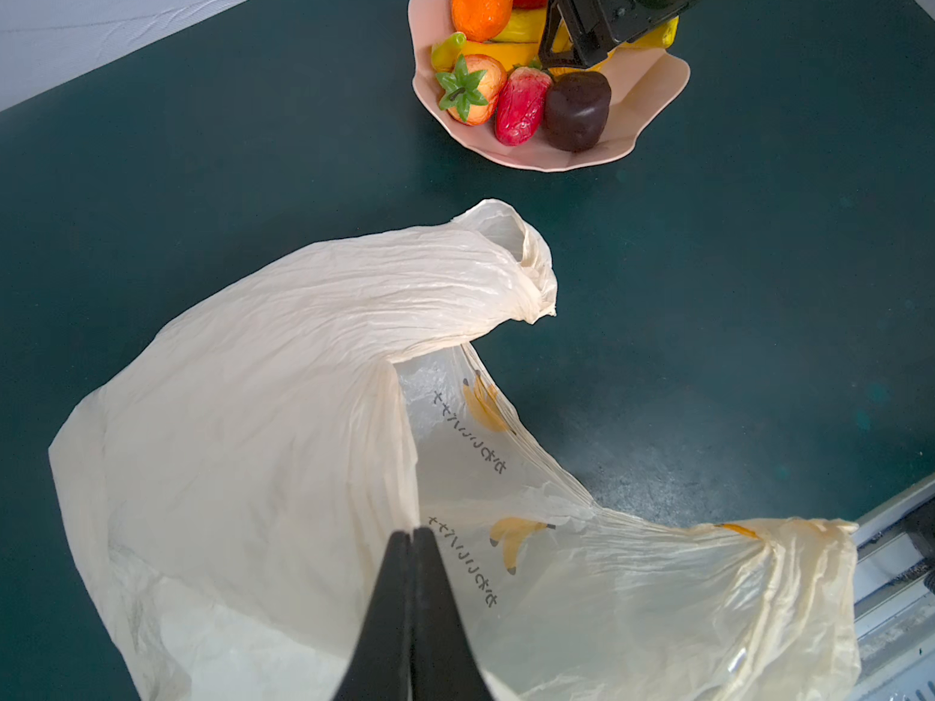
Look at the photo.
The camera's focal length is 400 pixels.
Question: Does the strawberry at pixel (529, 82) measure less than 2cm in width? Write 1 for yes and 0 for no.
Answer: 0

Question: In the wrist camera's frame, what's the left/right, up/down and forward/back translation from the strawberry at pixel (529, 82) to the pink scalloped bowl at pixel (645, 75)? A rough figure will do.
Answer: right 11cm, up 1cm, forward 1cm

